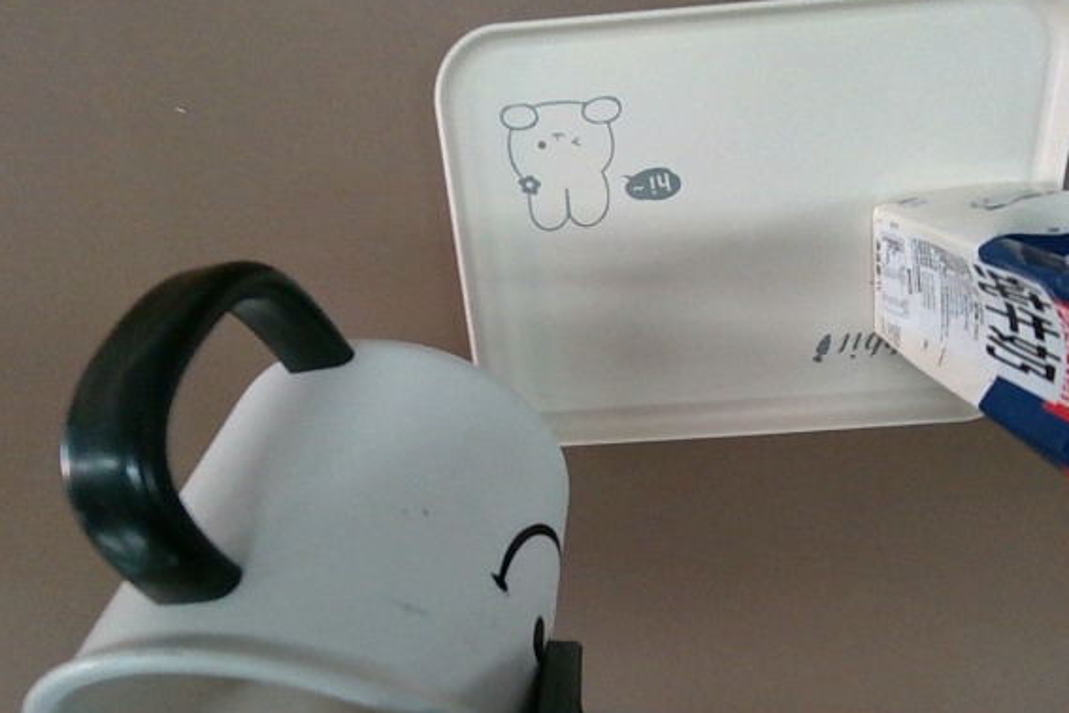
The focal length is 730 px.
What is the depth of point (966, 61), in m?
0.349
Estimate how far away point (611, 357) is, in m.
0.411
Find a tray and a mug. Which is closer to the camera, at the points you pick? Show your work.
Tray: pixel (670, 174), depth ≈ 37.2 cm
Mug: pixel (347, 578), depth ≈ 12.0 cm
Depths: 12.0 < 37.2
Closer: mug
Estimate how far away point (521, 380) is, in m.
0.417
